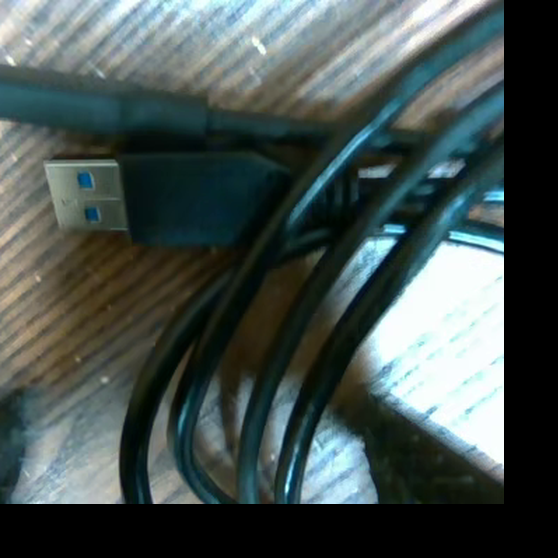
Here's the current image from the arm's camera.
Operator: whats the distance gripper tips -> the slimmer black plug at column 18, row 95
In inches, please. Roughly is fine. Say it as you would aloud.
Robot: three inches
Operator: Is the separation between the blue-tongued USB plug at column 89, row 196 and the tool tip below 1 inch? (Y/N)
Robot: N
